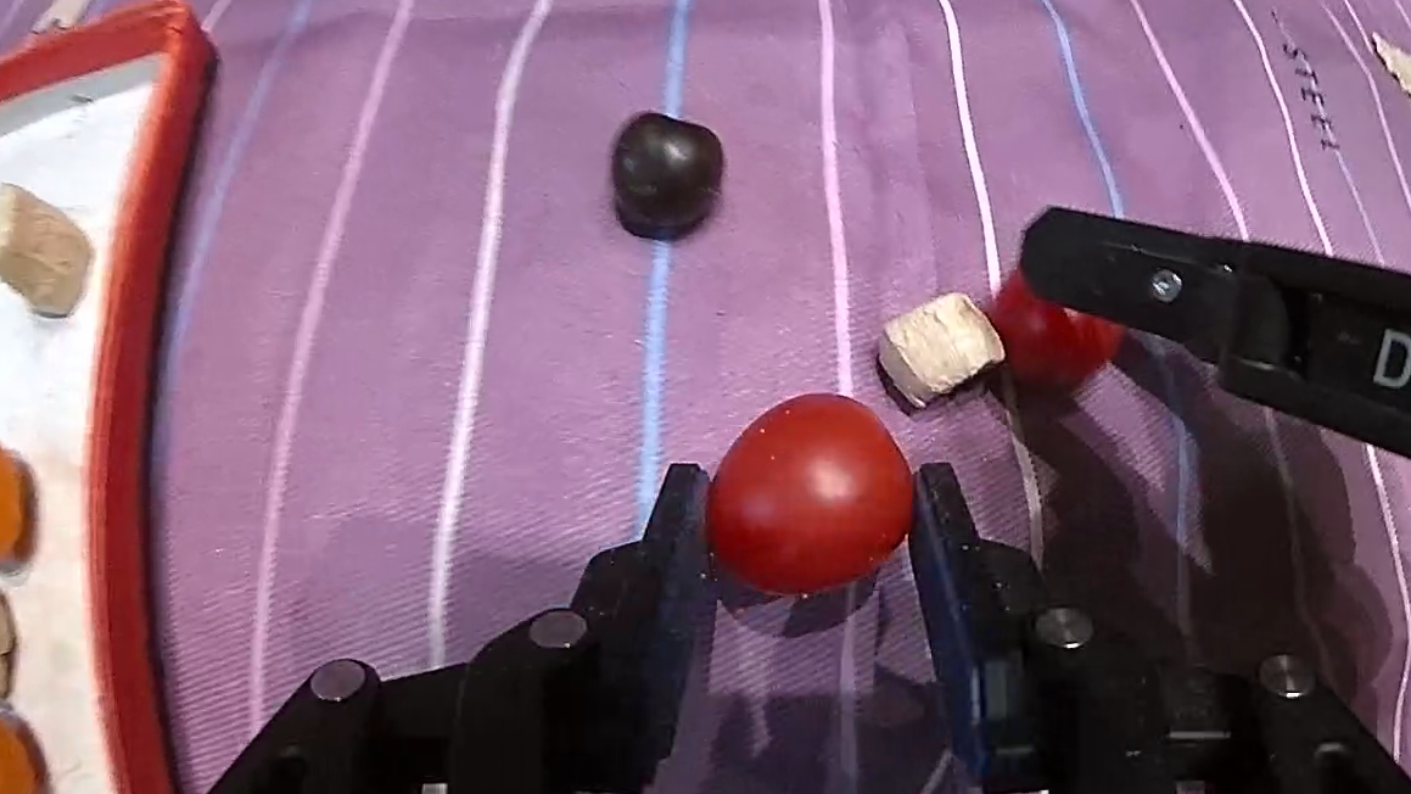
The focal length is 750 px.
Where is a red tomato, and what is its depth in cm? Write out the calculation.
Position in the image: (807, 493)
Edge pixels: (707, 495), (913, 495)
Size in pixels = 913 − 707 = 206 px
Actual size ≈ 3.2 cm
Distance = focal length × actual size ÷ size in pixels = 750 × 3.2 ÷ 206 = 11.7 cm
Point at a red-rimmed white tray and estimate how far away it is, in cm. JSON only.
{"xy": [174, 149], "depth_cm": 14.8}
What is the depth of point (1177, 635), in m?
0.152
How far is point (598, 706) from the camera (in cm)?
7.0
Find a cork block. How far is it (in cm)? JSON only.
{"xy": [942, 362], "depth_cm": 15.6}
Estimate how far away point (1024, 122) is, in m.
0.215
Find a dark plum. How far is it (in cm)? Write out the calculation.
Position in the image: (668, 174)
Edge pixels: (609, 167), (721, 188)
Size in pixels = √((721 − 609)² + (188 − 167)²) = 114 px
Actual size ≈ 2.7 cm
Distance = focal length × actual size ÷ size in pixels = 750 × 2.7 ÷ 114 = 17.8 cm
